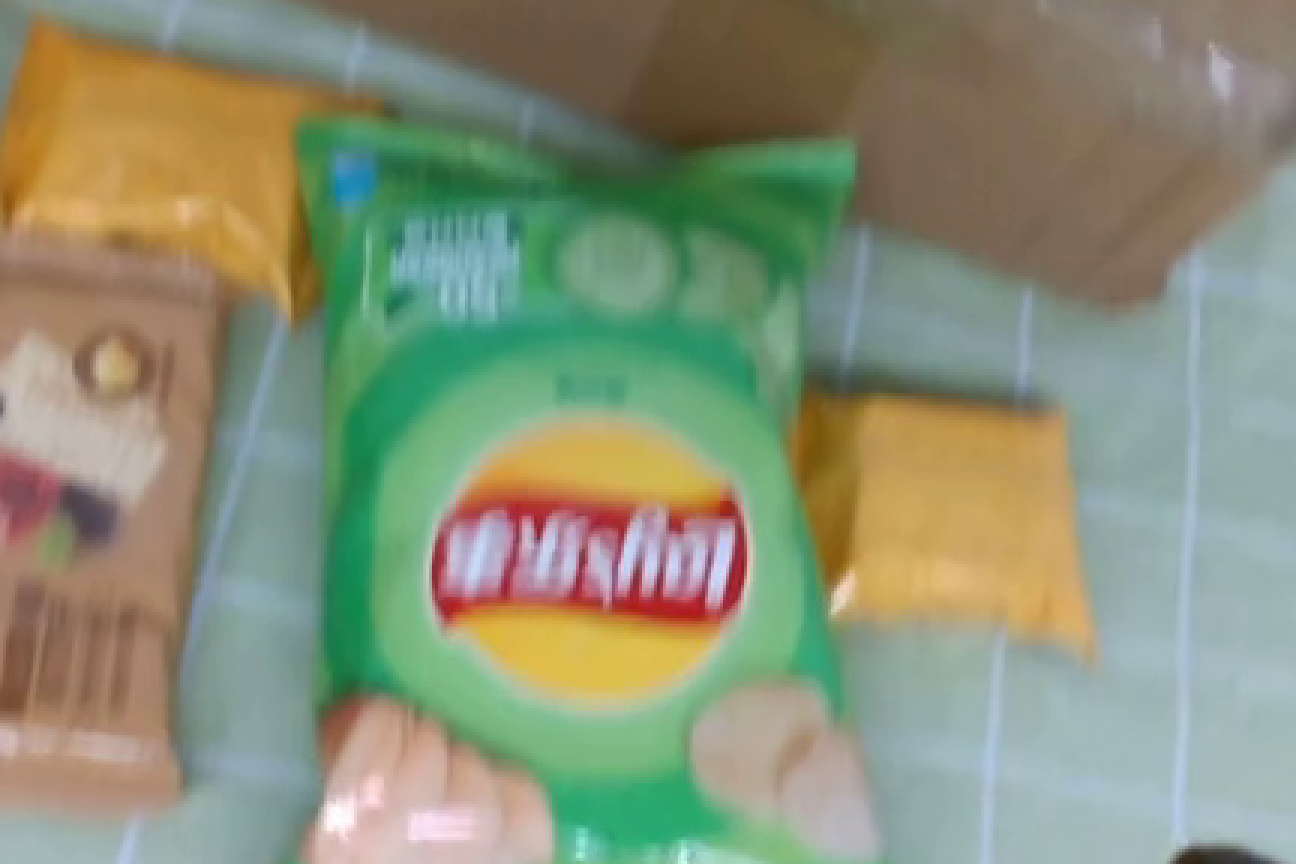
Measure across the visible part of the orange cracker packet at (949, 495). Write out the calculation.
True size ≈ 5.4 cm
Edges: (936, 617), (960, 403)
Apparent size = √((960 - 936)² + (617 - 403)²) = 215 px
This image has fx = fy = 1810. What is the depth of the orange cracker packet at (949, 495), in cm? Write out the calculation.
Depth = focal length × true size / apparent size = 1810 × 5.4 / 215 = 45.5 cm
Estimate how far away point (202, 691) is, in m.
0.406
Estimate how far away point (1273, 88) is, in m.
0.380
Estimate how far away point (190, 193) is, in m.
0.430
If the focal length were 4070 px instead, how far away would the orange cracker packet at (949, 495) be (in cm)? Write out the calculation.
Depth = focal length × true size / apparent size = 4070 × 5.4 / 215 = 102.2 cm
